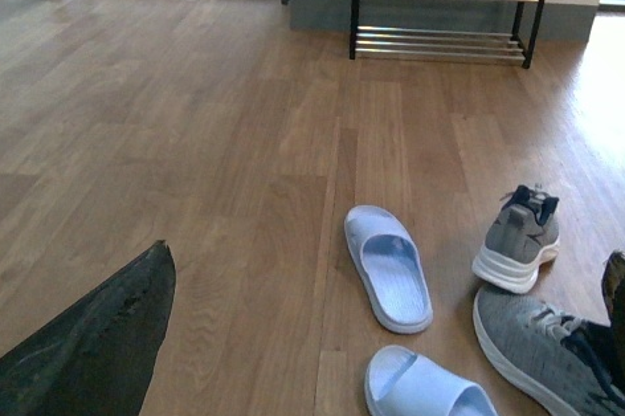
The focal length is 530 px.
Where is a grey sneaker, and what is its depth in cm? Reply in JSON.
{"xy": [521, 240], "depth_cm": 71.8}
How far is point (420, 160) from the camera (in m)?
1.047
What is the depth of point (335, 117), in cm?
119.4
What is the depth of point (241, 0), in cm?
200.2
